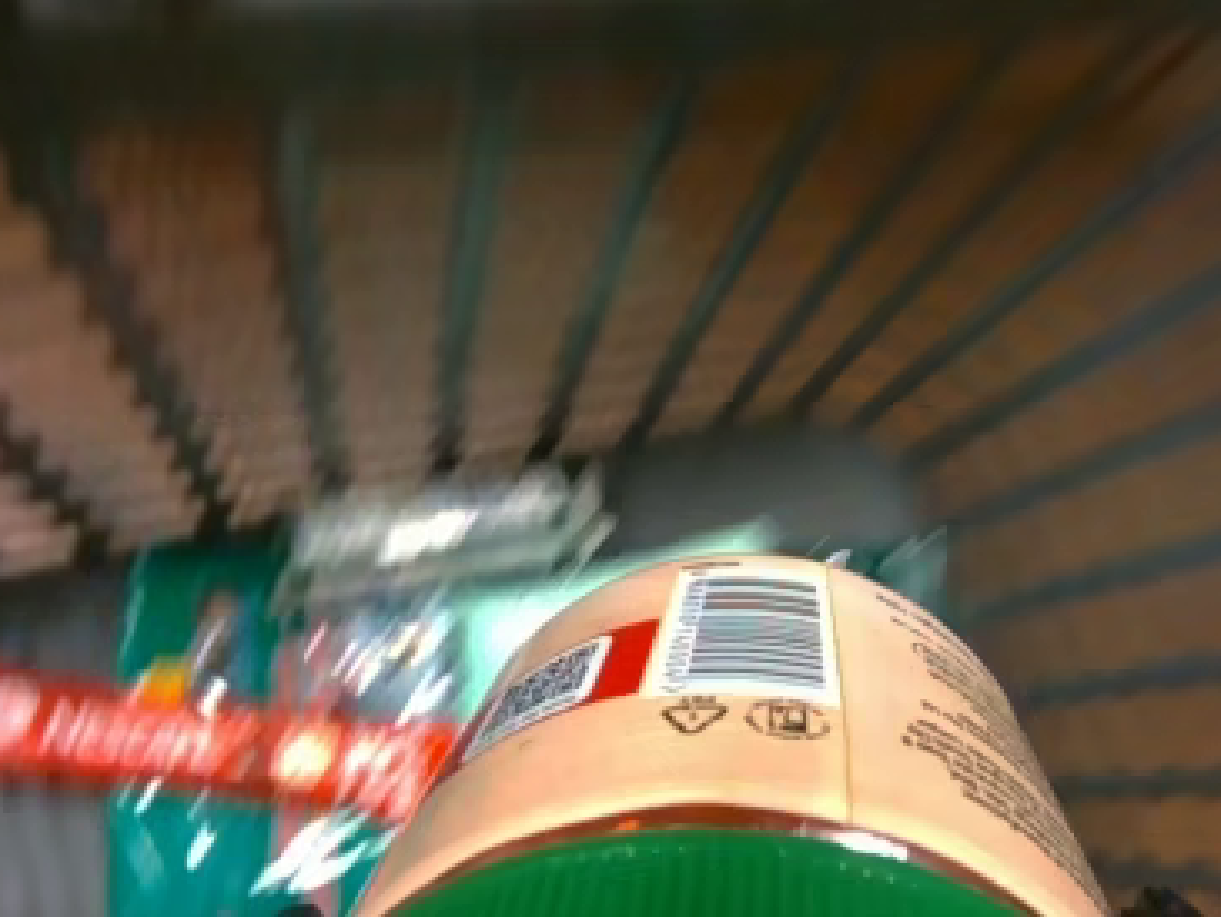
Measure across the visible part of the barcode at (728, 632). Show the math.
Real size ~ 1.4 cm
Endpoints: (673, 630), (830, 637)
Size in pixels = sqrt((830 - 673)**2 + (637 - 630)**2) = 157 px
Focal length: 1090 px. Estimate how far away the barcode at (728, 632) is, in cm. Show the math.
Depth = focal length * real size / size in pixels = 1090 * 1.4 / 157 = 9.7 cm
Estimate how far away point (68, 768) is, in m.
0.32
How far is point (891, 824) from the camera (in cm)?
7.6
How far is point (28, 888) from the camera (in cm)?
32.7
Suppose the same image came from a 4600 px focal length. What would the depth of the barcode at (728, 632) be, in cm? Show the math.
Depth = focal length * real size / size in pixels = 4600 * 1.4 / 157 = 41.0 cm
